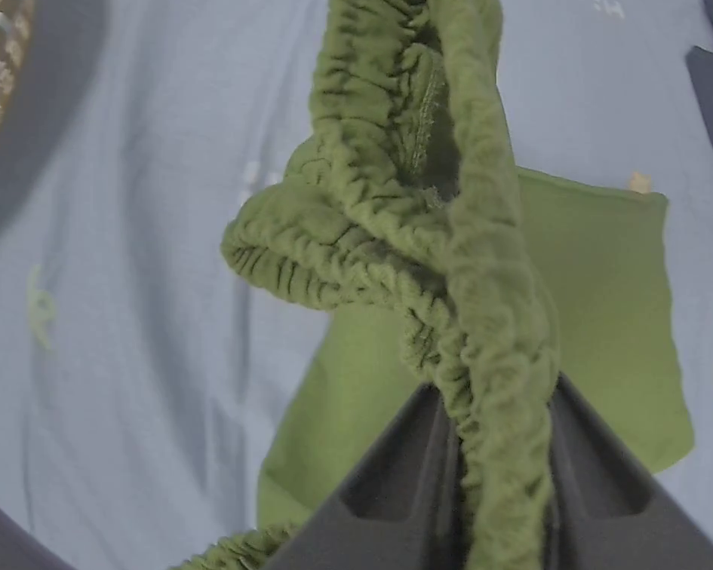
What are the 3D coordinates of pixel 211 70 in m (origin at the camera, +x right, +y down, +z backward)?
(-0.117, -0.148, -0.267)

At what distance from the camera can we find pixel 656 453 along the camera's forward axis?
27.8cm

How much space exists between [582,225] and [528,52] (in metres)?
0.178

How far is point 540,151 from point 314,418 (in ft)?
0.885

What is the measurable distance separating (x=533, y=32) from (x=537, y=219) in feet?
0.658

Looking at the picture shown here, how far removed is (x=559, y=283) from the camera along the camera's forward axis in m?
0.271

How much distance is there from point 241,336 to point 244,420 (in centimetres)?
5.4

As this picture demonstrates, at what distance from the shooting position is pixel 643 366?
286 mm

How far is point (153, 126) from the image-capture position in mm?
262

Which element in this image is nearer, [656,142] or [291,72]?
[291,72]

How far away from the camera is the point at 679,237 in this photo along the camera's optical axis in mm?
313

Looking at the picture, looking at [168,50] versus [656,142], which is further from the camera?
[656,142]

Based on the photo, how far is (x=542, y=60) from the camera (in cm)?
30.0

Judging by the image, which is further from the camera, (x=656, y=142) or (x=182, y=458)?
(x=656, y=142)

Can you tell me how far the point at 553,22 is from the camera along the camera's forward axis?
0.303 m

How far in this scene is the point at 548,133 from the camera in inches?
11.73

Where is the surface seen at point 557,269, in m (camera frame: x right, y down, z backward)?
(0.150, -0.006, -0.273)

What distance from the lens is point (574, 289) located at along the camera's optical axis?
0.275 metres

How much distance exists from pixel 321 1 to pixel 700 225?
456mm

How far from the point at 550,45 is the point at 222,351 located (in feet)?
1.274

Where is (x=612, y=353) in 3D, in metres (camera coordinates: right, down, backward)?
(0.198, 0.067, -0.277)
